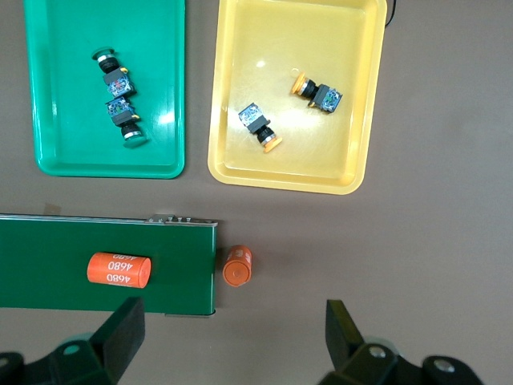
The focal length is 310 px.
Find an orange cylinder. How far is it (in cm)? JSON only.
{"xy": [109, 269], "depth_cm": 47.5}
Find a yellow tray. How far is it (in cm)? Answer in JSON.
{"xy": [269, 39], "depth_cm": 51.9}
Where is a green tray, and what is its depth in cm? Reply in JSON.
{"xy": [78, 142], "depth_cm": 54.0}
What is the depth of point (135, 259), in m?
0.488
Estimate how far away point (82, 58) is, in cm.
52.1
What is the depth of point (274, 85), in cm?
52.9
